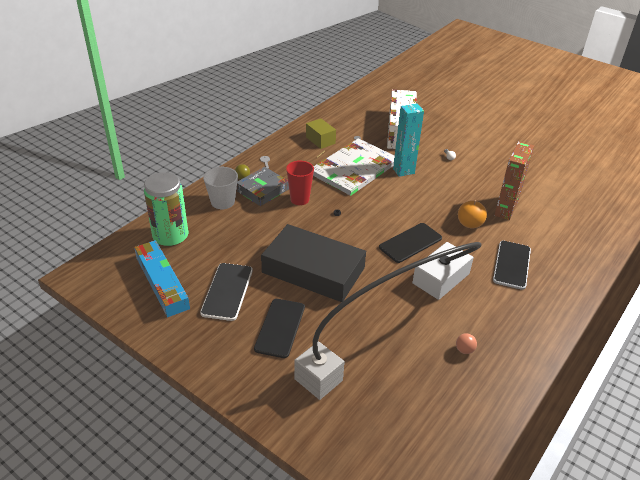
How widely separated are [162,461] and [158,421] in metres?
0.15

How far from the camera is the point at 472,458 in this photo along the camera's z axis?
1.09m

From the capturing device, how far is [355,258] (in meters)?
1.38

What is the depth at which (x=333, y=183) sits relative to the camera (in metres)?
1.66

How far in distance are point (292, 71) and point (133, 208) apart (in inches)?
63.21

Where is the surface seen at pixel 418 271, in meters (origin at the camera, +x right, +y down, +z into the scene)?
(0.208, 0.067, 1.373)

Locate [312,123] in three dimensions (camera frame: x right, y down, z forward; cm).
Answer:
(-2.1, -32.5, 181.2)

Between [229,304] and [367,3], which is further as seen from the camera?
[367,3]

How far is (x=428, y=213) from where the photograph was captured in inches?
62.73

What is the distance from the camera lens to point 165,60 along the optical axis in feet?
12.93

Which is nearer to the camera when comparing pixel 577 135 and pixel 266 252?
pixel 266 252

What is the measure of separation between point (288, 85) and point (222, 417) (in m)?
3.15

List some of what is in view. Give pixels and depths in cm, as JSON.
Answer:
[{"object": "box", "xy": [408, 139], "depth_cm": 163.6}, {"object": "cup", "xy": [221, 193], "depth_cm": 154.1}]

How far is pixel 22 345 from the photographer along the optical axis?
2.43m

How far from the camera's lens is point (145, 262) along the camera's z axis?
138.4 centimetres

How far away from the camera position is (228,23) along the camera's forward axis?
4113 mm

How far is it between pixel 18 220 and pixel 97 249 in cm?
175.9

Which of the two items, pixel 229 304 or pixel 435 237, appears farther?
pixel 435 237
